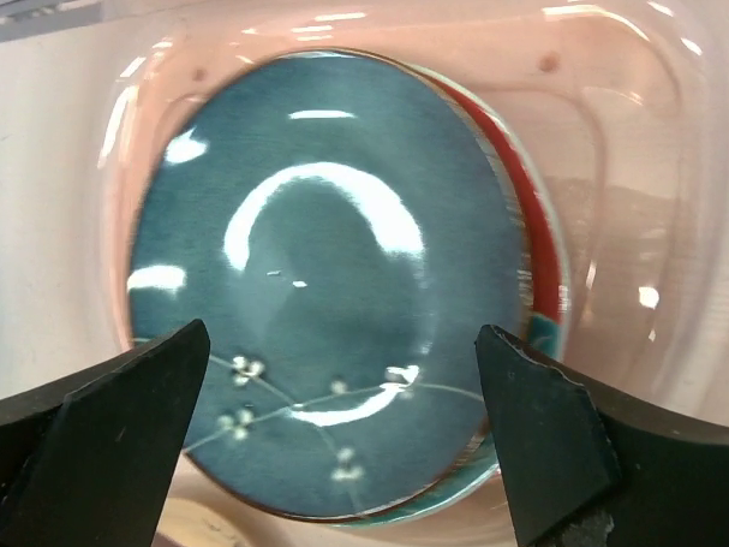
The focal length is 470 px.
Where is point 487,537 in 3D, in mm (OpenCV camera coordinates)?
(55, 119, 208)

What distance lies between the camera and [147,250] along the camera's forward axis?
0.823ft

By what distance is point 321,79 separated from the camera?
0.203 m

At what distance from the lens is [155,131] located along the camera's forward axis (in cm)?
31.2

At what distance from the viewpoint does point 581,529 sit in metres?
0.081

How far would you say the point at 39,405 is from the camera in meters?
0.081

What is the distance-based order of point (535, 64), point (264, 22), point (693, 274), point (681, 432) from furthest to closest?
point (264, 22) → point (535, 64) → point (693, 274) → point (681, 432)

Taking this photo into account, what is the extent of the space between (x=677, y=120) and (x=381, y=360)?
154 millimetres

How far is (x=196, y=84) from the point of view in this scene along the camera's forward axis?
29.7cm

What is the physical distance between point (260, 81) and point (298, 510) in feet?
0.632

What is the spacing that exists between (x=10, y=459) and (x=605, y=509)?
0.091 m

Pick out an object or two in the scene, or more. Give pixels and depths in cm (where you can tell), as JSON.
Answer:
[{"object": "teal plate", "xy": [314, 278]}, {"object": "red floral plate", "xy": [531, 229], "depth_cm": 17.3}]

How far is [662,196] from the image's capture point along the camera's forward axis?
0.608ft

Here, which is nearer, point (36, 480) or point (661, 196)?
point (36, 480)

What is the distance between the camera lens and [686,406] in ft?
0.586

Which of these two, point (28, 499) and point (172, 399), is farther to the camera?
point (172, 399)

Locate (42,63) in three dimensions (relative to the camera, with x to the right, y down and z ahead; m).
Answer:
(-0.257, -0.168, 0.373)

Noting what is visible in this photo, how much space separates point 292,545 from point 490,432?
0.144 meters
